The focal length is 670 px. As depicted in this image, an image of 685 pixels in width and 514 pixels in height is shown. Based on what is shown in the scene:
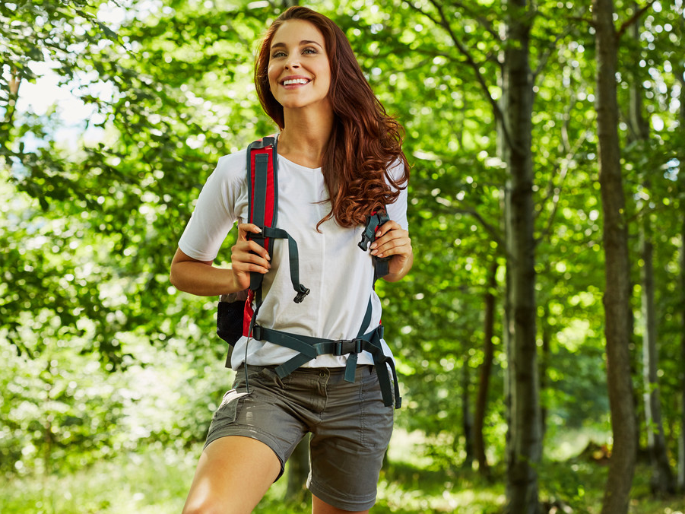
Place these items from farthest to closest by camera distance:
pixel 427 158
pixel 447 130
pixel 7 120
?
pixel 447 130 > pixel 427 158 > pixel 7 120

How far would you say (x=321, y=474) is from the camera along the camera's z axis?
2.19 meters

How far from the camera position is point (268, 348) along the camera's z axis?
2.03 metres

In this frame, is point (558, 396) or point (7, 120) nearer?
point (7, 120)

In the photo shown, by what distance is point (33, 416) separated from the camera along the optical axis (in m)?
13.5

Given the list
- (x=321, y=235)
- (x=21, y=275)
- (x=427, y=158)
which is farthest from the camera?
(x=427, y=158)

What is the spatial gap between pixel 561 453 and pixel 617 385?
19.2 meters

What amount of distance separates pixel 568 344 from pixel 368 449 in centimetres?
1542

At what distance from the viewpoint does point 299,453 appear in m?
8.41

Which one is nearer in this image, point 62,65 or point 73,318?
point 62,65

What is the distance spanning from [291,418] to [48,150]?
4419 millimetres

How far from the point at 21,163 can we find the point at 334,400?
3337 millimetres

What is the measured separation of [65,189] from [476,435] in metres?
10.6

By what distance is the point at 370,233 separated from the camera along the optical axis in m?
2.08

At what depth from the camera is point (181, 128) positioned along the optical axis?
586 centimetres

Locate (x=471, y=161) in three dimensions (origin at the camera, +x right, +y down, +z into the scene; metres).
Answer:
(1.29, -0.95, 6.62)

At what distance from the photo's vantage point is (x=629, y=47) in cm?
562

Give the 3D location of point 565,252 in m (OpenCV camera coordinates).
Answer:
(3.59, -0.07, 10.64)

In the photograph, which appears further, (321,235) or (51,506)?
(51,506)

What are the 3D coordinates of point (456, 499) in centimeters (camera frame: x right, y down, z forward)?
(170, 362, 991)

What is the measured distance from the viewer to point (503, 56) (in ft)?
25.0

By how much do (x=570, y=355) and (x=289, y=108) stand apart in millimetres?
17184

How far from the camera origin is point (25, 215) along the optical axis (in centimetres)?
1132
